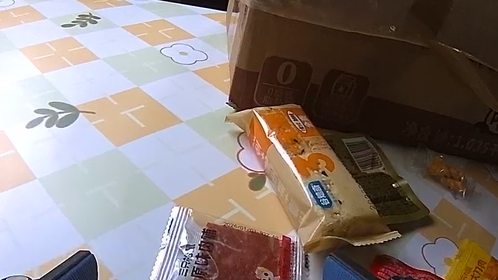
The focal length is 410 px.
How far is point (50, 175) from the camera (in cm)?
21.9
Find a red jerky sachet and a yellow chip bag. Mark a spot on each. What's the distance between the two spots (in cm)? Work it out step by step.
Red jerky sachet: at (211, 254), depth: about 19.8 cm
Yellow chip bag: at (329, 210), depth: about 19.8 cm
Difference across the image: about 6.3 cm
Depth difference = 19.8 - 19.8 = 0.0 cm
Distance = sqrt(difference across the image^2 + depth difference^2) = sqrt(6.3^2 + 0.0^2) = 6.3 cm
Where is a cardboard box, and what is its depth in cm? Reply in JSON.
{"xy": [411, 0], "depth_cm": 22.9}
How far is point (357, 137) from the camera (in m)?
0.292
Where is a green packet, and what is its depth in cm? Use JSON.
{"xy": [369, 165], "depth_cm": 27.4}
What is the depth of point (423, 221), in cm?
24.7
